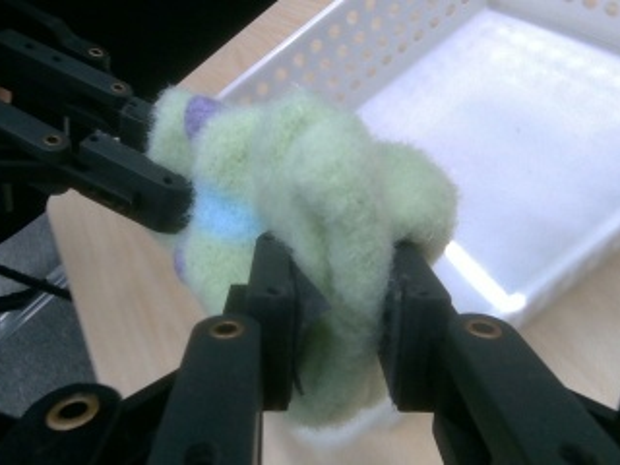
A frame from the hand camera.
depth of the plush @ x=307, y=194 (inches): 3
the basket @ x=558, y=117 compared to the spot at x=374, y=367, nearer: spot at x=374, y=367
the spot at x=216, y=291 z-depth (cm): 10
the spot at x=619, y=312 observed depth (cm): 21
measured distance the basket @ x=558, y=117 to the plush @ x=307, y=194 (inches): 10
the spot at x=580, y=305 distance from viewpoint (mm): 218
